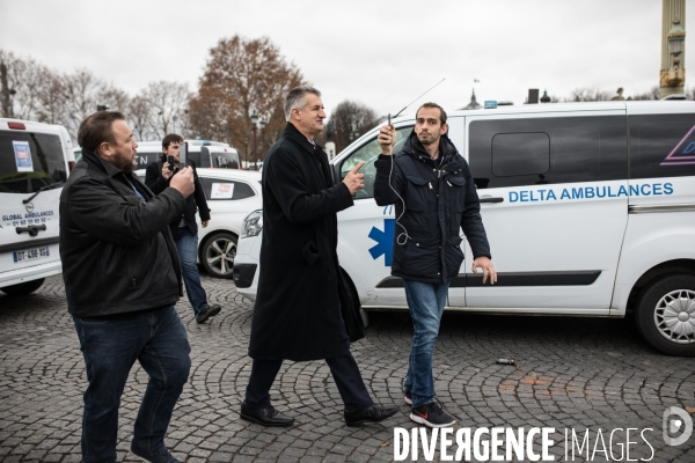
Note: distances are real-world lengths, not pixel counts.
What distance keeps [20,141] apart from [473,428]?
219 inches

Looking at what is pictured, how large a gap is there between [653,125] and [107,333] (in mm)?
4282

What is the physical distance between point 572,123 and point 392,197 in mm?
2179

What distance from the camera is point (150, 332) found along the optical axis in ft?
8.76

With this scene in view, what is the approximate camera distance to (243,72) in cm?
4331

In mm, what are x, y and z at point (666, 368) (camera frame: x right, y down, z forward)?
(2397, 1031, 4352)

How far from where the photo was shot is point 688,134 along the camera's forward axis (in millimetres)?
4582

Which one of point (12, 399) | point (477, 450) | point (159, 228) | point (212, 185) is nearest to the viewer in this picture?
point (159, 228)

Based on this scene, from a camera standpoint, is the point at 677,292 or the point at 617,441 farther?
the point at 677,292

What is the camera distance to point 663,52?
22.1m

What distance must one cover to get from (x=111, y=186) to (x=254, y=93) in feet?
140

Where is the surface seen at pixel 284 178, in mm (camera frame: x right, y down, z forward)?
(-337, -281, 3090)

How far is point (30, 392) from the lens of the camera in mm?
4066

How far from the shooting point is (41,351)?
503cm

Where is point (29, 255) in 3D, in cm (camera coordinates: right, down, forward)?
(-344, 26, 627)

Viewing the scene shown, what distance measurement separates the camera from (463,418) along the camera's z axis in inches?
139

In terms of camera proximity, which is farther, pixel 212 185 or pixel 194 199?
pixel 212 185

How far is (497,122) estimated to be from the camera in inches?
190

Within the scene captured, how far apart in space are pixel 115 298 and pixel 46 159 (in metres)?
4.88

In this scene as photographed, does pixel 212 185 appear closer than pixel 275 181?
No

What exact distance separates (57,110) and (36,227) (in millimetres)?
38911

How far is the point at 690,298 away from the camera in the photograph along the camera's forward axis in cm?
457

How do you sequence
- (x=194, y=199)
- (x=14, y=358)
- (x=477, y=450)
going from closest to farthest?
(x=477, y=450) → (x=14, y=358) → (x=194, y=199)
